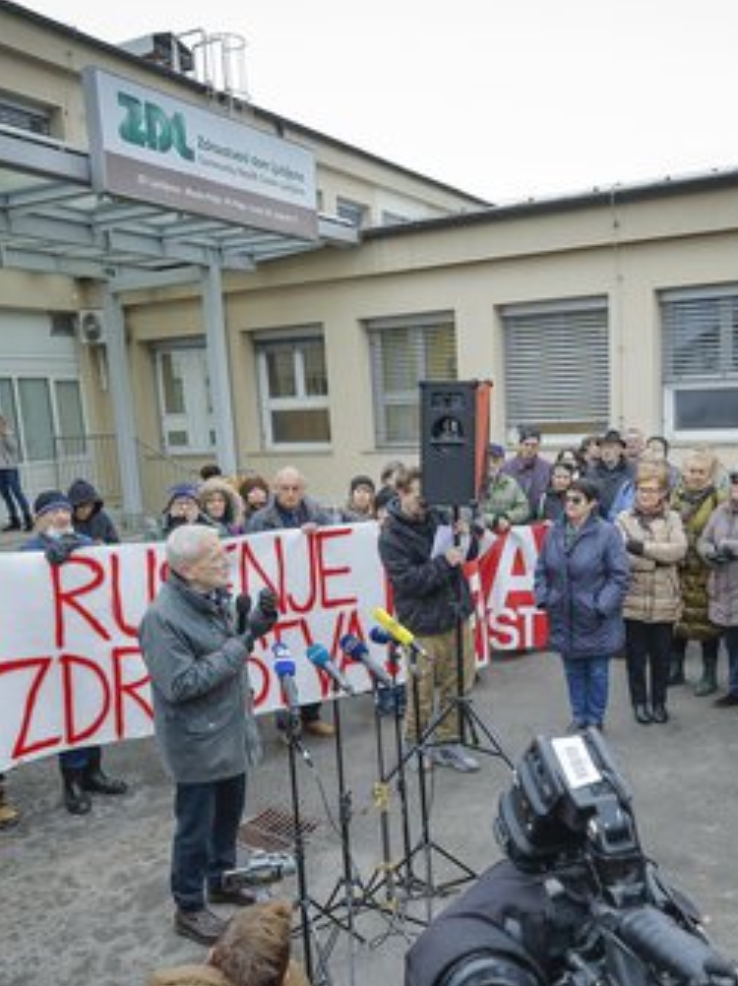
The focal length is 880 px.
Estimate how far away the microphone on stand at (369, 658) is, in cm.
381.9
